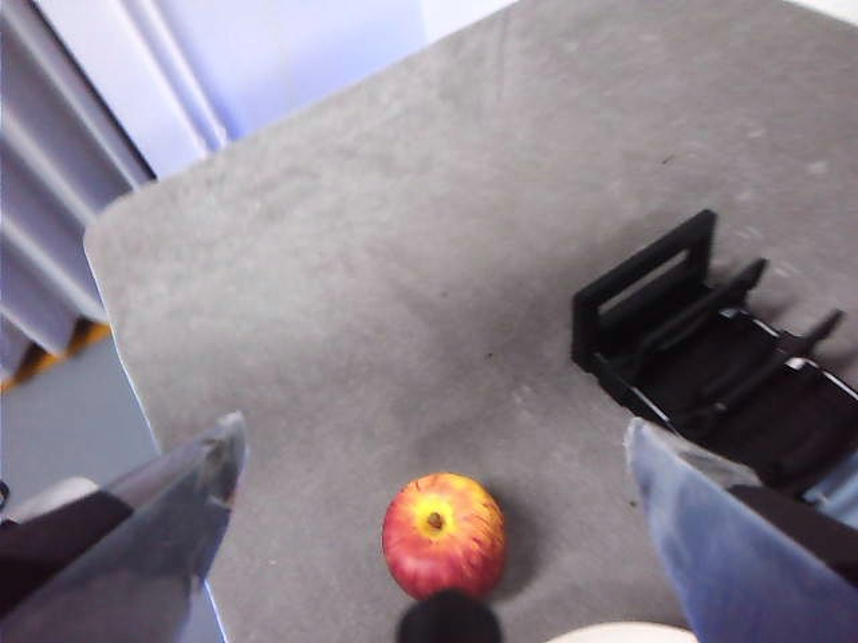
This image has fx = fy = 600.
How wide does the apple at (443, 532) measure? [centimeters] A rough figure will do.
About 7 centimeters.
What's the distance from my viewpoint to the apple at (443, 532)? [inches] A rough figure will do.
About 13 inches.
